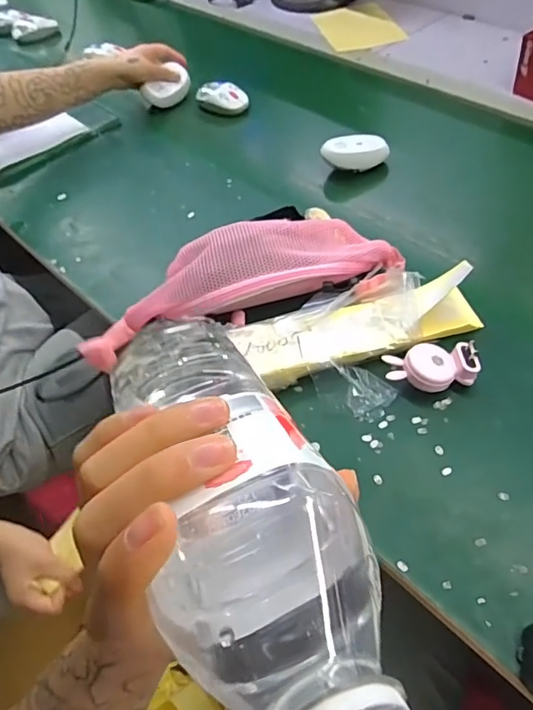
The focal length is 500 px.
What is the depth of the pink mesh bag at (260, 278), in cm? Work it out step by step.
Opposite edges: (79, 351), (387, 242)
True span ~ 38.2 cm
Span in the image = sqrt((387 - 79)**2 + (351 - 242)**2) = 327 px
Distance from the camera = focal length * true span / span in the image = 500 * 38.2 / 327 = 58.4 cm
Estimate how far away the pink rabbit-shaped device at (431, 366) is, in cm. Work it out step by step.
Opposite edges: (385, 377), (479, 358)
True span ~ 9.8 cm
Span in the image = sqrt((479 - 385)**2 + (377 - 358)**2) = 96 px
Distance from the camera = focal length * true span / span in the image = 500 * 9.8 / 96 = 51.0 cm
